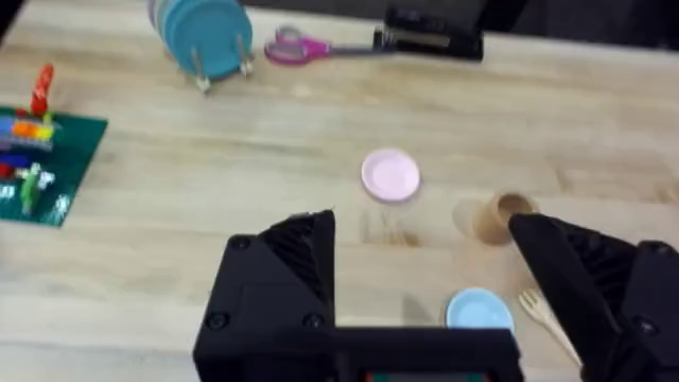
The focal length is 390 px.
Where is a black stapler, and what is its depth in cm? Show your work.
Location: (416, 32)
Edges: (382, 27), (482, 38)
Size in the image = √((482 − 382)² + (38 − 27)²) = 101 px
Real size ≈ 16.5 cm
Distance = focal length × real size ÷ size in the image = 390 × 16.5 ÷ 101 = 63.7 cm
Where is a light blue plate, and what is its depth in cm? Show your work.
Location: (477, 309)
Edges: (448, 306), (509, 311)
Size in the image = √((509 − 448)² + (311 − 306)²) = 61 px
Real size ≈ 7.3 cm
Distance = focal length × real size ÷ size in the image = 390 × 7.3 ÷ 61 = 46.7 cm
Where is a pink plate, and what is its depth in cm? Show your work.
Location: (389, 171)
Edges: (362, 175), (419, 175)
Size in the image = 419 − 362 = 57 px
Real size ≈ 7.9 cm
Distance = focal length × real size ÷ size in the image = 390 × 7.9 ÷ 57 = 54.1 cm
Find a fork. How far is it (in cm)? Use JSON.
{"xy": [534, 302], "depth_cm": 47.1}
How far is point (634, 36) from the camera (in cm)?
176.5
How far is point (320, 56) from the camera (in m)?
0.617
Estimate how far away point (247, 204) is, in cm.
49.4
